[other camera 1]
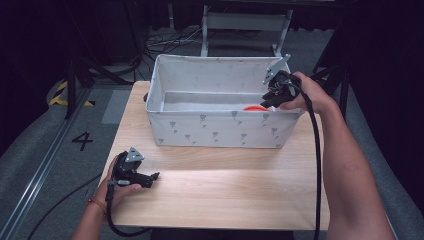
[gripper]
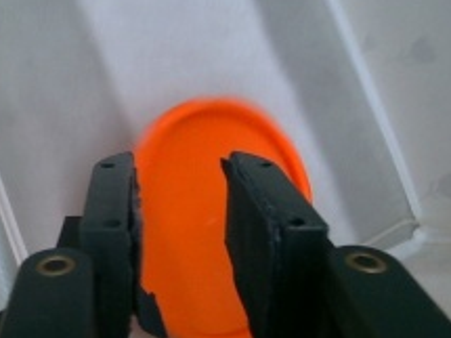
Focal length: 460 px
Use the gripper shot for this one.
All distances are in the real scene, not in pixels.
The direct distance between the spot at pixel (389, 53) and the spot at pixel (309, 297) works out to thirty centimetres.
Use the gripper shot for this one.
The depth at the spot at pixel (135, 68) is thirty centimetres.
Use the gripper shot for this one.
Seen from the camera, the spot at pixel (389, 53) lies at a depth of thirty-four centimetres.
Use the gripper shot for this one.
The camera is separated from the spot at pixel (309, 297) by eight centimetres.
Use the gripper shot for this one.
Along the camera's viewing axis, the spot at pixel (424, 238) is thirty-six centimetres out.
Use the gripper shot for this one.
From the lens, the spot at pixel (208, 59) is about thirty-two centimetres away.
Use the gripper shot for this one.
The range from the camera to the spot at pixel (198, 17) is thirty-two centimetres.
